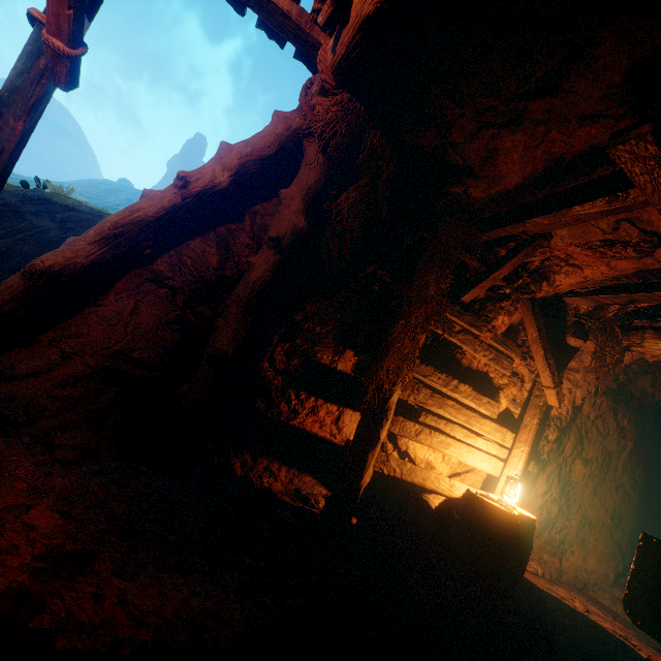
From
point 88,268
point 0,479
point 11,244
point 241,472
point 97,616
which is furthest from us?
point 11,244

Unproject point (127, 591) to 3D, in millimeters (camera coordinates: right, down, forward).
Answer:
(-1078, 1385, 1755)

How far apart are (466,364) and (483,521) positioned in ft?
6.85

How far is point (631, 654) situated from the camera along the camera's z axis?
157 inches

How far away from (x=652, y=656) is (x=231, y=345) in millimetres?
4880

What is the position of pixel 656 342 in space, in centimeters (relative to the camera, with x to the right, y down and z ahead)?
(421, 15, 427)

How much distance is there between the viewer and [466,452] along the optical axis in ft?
16.0

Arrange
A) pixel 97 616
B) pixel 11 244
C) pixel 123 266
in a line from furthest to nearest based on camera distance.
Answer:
pixel 11 244, pixel 123 266, pixel 97 616

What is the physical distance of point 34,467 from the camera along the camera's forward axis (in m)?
2.34

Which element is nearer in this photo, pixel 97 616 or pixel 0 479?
pixel 97 616

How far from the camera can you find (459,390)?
4.78 meters

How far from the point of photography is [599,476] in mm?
6586

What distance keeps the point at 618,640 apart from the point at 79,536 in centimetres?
621

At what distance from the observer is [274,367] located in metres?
4.13

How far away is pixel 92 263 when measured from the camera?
3.00 m

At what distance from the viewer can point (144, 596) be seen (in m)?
1.77

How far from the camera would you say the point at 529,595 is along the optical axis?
4.67m

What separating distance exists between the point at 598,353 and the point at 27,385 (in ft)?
21.1

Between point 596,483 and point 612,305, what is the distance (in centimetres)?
408

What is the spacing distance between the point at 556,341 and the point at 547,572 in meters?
4.30

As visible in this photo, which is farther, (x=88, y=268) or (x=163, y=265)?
(x=163, y=265)

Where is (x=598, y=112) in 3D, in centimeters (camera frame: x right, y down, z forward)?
(215, -175, 265)

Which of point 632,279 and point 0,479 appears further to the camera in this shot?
point 632,279
